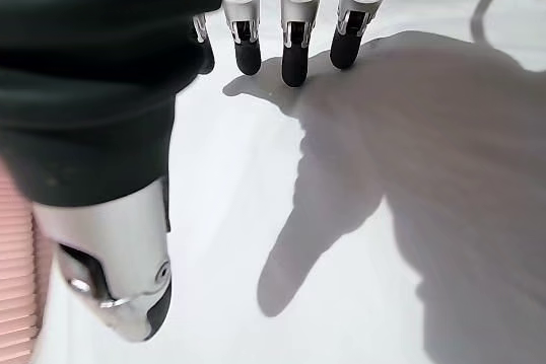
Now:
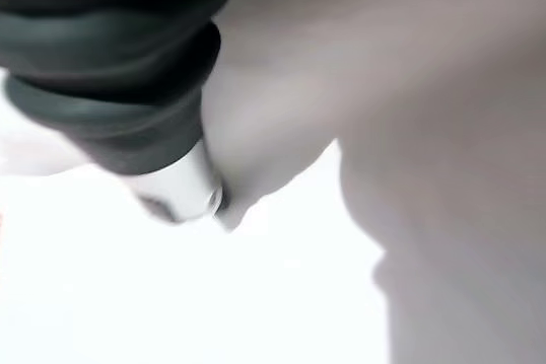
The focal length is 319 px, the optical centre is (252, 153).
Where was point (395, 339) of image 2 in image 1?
out of view
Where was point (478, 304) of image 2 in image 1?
out of view
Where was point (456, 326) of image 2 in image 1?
out of view
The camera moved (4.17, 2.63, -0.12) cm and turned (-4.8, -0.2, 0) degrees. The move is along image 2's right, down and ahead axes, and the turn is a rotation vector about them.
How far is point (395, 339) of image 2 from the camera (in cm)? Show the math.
Match in image 1: out of view, so can't triangulate
Depth by eye: about 12.1 cm
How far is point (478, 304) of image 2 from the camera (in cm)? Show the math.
Match in image 1: out of view, so can't triangulate
Depth by eye: about 12.4 cm
